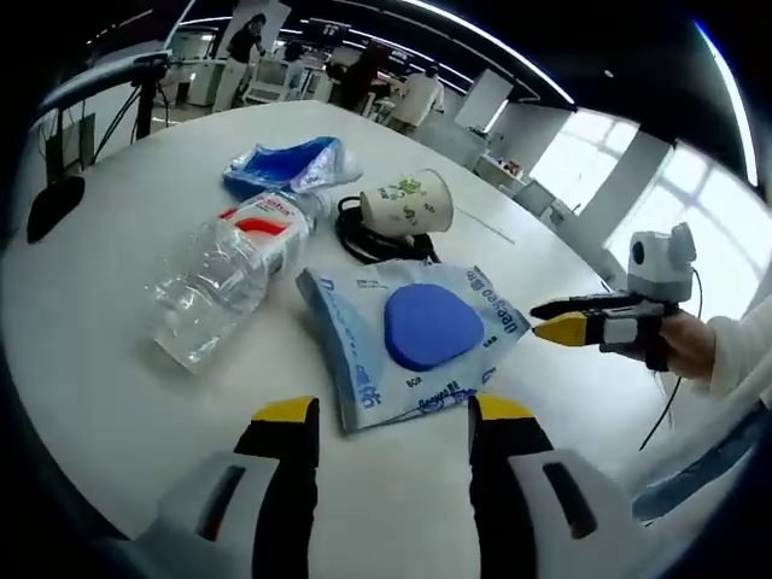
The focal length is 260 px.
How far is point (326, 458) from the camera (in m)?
0.110
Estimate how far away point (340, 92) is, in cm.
174.4
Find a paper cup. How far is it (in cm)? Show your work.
Location: (414, 205)
Endpoints: (362, 209), (450, 198)
Apparent size = sqrt((450 - 362)^2 + (209 - 198)^2) = 89 px
Real size: about 8.6 cm
Distance from the camera = focal length * real size / apparent size = 260 * 8.6 / 89 = 25.1 cm
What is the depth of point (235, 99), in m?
2.165
